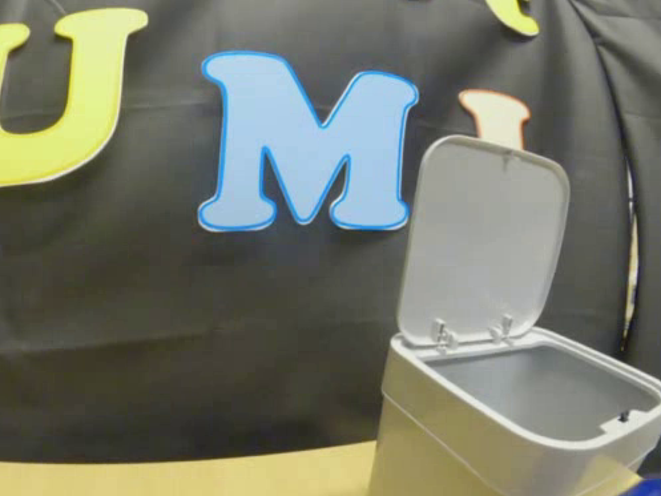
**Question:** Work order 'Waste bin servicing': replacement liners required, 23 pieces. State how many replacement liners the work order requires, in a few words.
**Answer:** 23 pieces

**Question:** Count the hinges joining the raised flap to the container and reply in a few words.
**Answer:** two hinges

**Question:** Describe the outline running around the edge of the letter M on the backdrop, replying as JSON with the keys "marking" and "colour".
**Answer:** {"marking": "border line", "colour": "darker blue"}

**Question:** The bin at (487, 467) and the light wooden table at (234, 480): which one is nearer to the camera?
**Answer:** The bin

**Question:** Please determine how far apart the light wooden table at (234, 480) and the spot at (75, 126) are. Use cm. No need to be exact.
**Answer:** 55 centimeters

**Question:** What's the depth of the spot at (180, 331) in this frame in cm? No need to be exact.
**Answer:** 54 centimeters

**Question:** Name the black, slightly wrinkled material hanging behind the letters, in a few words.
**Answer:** a black cloth or sheet backdrop

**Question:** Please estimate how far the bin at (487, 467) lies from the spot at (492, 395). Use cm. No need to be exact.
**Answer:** 20 centimeters

